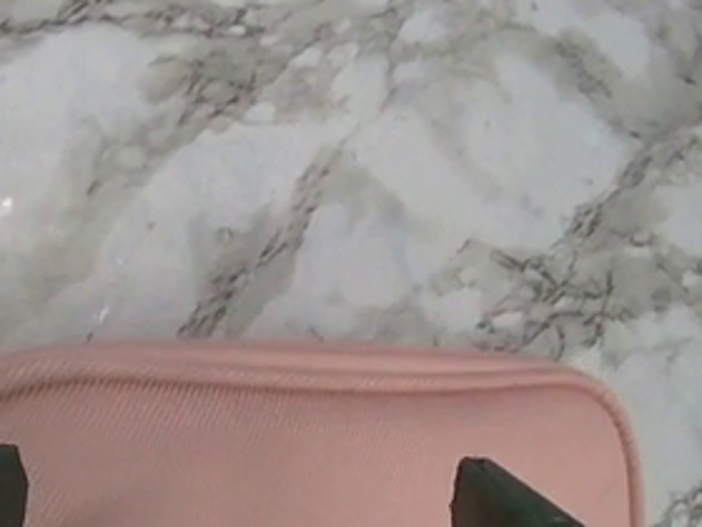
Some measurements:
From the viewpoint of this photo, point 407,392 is 0.246m away.
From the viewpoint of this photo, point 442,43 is 0.408m away.
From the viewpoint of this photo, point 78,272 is 0.299m away.
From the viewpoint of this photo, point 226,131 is 0.339m away.
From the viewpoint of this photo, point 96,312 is 0.302m away.
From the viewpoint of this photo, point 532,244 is 0.430m away.
